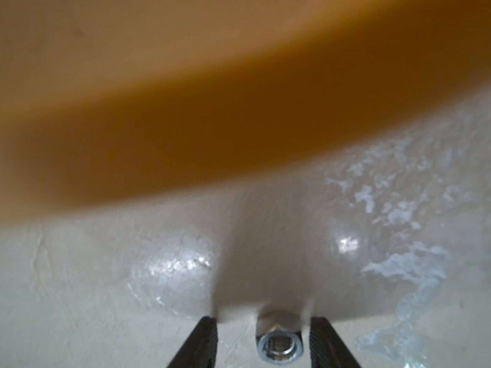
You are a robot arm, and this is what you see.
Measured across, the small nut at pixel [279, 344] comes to 1.9 centimeters.
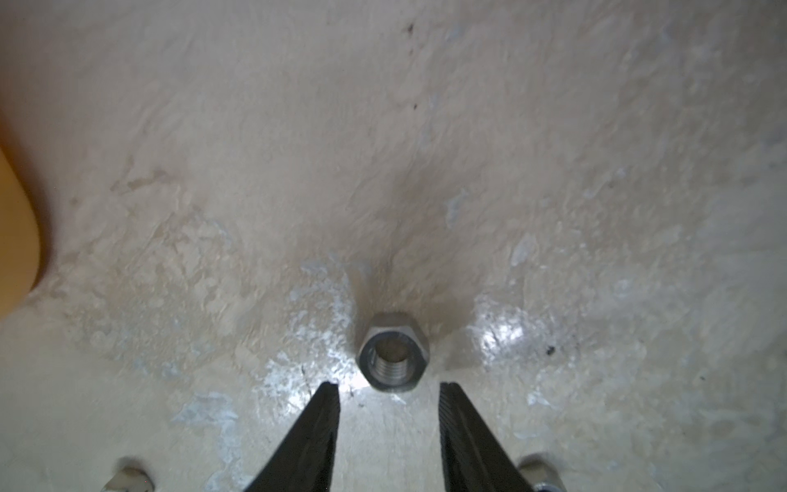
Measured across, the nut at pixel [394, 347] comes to 2.4 centimeters.
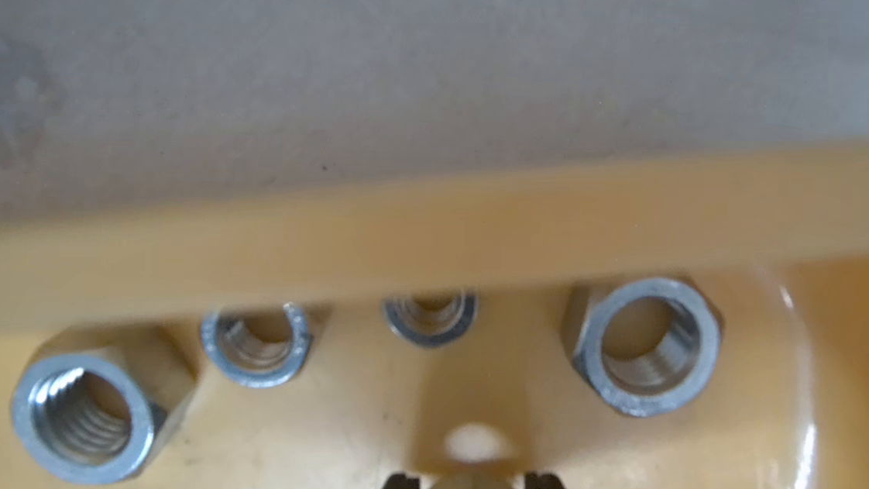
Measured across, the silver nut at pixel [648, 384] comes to 2.6 centimeters.
